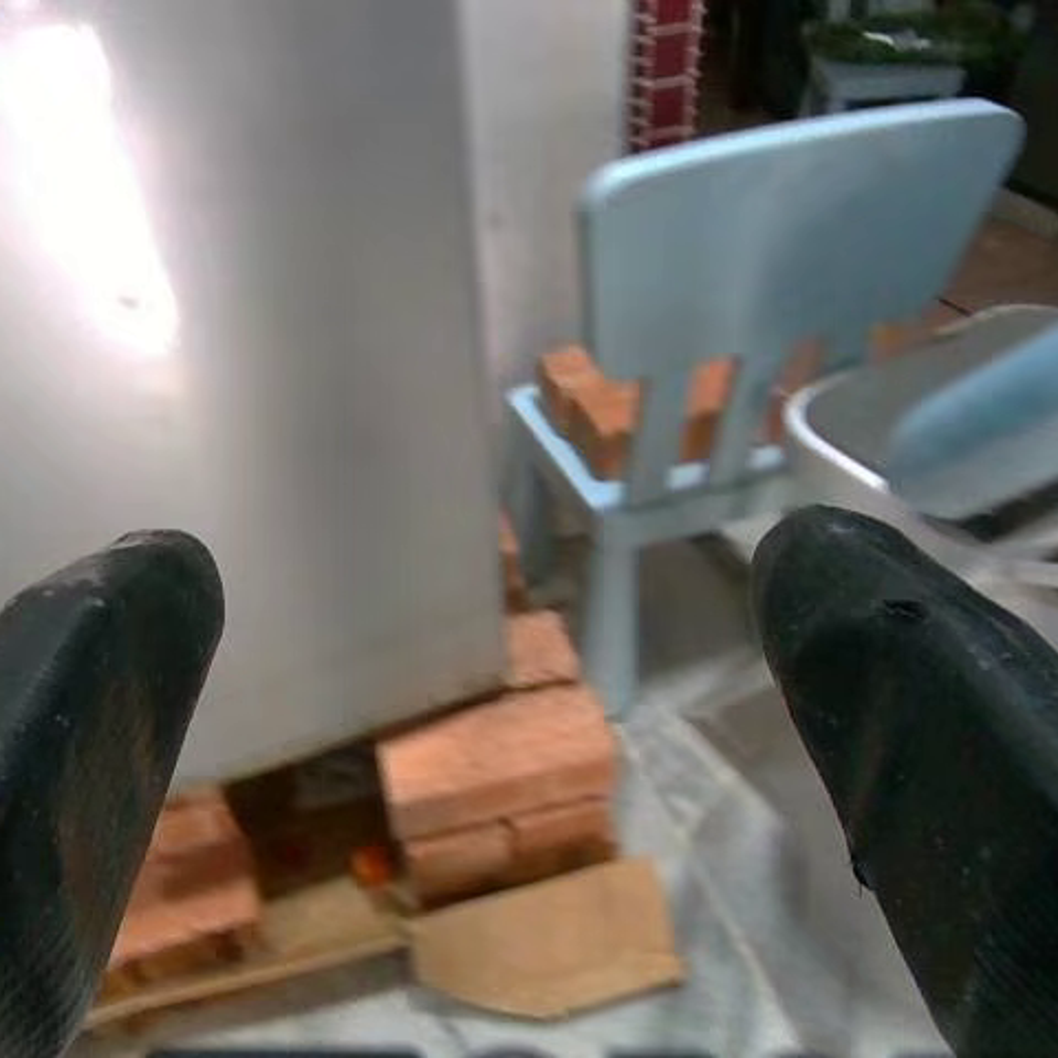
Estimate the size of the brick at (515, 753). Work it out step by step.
Actual size ≈ 21.1 cm
Endpoints: (382, 784), (612, 732)
Size in the image = √((612 - 382)² + (784 - 732)²) = 236 px
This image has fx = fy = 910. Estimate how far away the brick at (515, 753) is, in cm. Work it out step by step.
Distance from the camera = focal length × actual size / size in the image = 910 × 21.1 / 236 = 81.4 cm
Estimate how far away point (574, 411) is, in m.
0.939
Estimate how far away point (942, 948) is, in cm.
7.1
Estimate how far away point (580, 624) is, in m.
0.996
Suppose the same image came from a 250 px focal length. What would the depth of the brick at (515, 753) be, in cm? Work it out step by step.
Distance from the camera = focal length × actual size / size in the image = 250 × 21.1 / 236 = 22.4 cm
